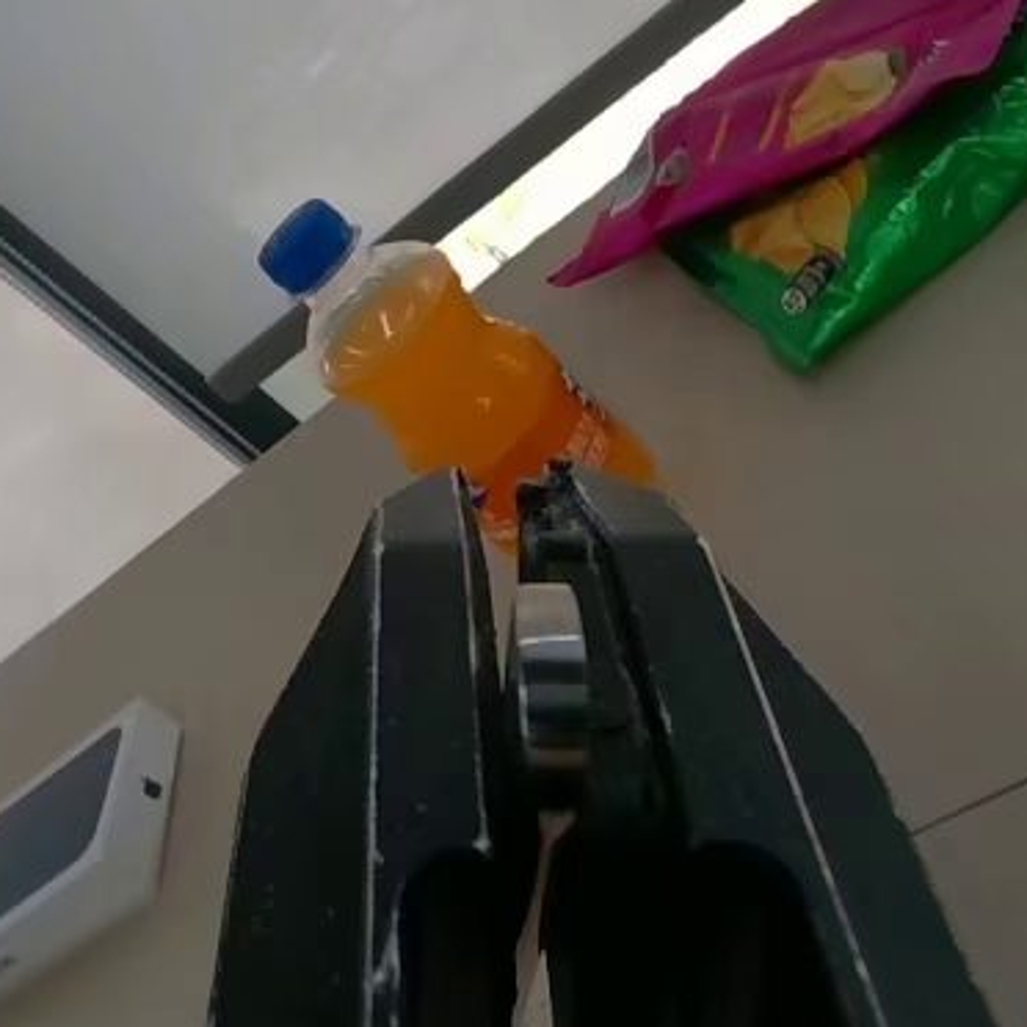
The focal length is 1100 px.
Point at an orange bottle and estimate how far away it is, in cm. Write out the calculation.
Pixel: (470, 390)
Opposite edges: (392, 431), (496, 320)
Size in the image = sqrt((496 - 392)^2 + (431 - 320)^2) = 152 px
Actual size ≈ 4.9 cm
Depth = focal length * actual size / size in the image = 1100 * 4.9 / 152 = 35.5 cm
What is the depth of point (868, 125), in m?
0.361
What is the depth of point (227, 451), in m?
0.852
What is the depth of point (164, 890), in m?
0.434
